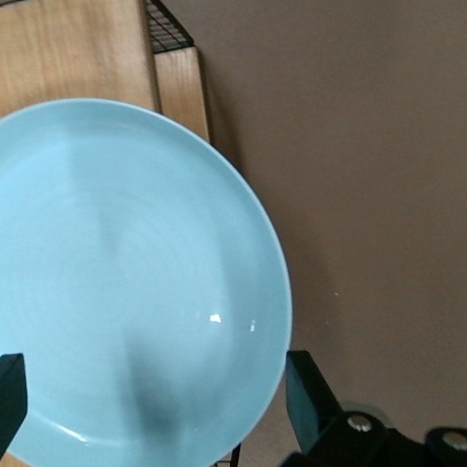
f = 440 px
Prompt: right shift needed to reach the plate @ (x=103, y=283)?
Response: No.

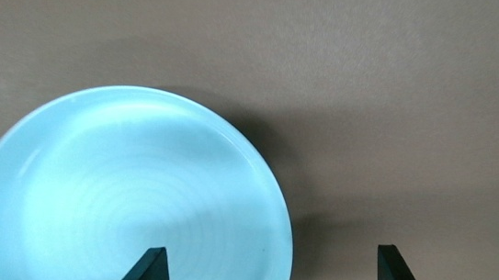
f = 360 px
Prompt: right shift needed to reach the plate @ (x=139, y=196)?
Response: No.

